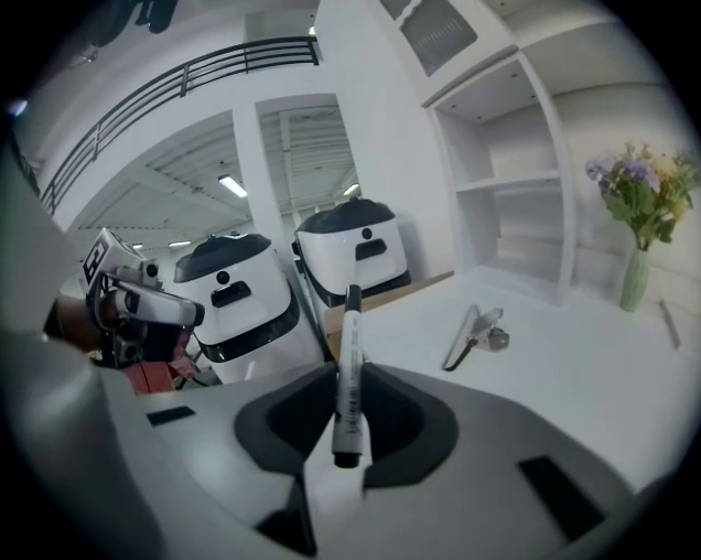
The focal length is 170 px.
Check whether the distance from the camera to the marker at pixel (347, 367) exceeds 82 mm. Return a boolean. true
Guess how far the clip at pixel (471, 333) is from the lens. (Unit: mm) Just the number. 217
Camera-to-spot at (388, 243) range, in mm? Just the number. 797
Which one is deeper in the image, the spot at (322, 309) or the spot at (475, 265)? spot at (322, 309)
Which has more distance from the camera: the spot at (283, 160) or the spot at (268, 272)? spot at (283, 160)
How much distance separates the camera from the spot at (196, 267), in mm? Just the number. 532
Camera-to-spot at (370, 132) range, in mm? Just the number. 965
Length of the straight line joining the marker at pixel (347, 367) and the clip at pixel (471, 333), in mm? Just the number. 220
